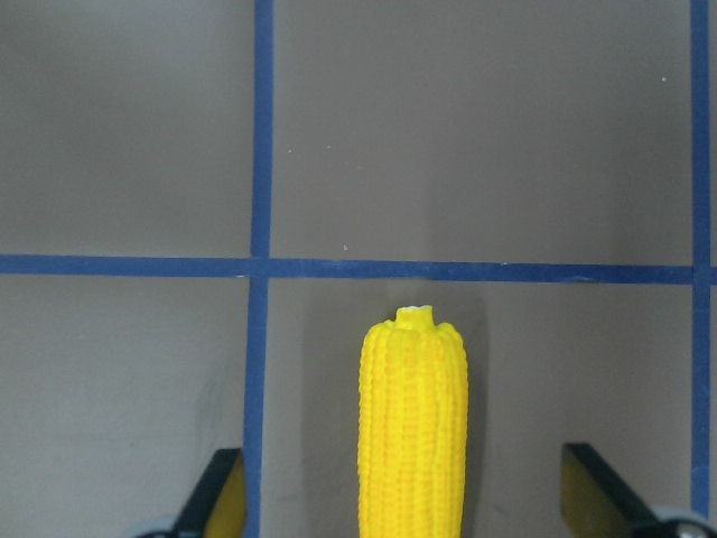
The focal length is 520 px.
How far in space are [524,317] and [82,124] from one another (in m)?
0.252

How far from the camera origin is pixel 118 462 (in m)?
0.267

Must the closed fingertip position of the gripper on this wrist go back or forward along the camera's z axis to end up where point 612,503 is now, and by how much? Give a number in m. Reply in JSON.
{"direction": "back", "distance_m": 0.046}

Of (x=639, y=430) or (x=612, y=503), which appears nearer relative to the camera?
(x=612, y=503)

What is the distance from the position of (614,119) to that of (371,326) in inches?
6.70

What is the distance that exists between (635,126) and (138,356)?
0.289 metres

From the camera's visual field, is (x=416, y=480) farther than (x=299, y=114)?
No

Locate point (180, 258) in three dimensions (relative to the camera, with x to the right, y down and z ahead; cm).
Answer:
(-9.3, -0.6, 27.0)

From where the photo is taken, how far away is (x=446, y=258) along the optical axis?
0.897ft

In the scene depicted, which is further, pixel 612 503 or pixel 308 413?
pixel 308 413

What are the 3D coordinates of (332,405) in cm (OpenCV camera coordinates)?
(-1.4, 7.0, 27.1)

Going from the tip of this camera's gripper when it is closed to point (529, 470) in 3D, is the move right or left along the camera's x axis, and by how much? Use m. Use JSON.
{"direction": "right", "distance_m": 0.077}

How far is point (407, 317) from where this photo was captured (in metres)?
0.241

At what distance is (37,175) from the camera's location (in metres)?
0.269

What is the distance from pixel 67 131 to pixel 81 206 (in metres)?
0.040

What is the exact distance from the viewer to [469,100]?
10.82 inches

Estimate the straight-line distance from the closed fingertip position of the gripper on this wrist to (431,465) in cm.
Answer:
7.5

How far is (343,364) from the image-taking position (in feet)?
0.889

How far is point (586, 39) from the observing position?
0.276 meters

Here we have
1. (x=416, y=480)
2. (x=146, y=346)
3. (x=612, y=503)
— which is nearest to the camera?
(x=612, y=503)

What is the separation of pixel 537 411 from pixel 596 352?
0.146 feet

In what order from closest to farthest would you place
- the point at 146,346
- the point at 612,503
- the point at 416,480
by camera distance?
the point at 612,503
the point at 416,480
the point at 146,346

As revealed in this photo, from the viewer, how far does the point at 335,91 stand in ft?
0.895

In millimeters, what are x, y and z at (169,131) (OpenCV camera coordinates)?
(-99, -73, 271)

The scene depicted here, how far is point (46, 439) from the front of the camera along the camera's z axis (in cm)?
26.7

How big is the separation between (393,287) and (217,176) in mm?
109

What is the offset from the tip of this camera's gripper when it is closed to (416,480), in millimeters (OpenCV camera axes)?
(12, 34, 66)
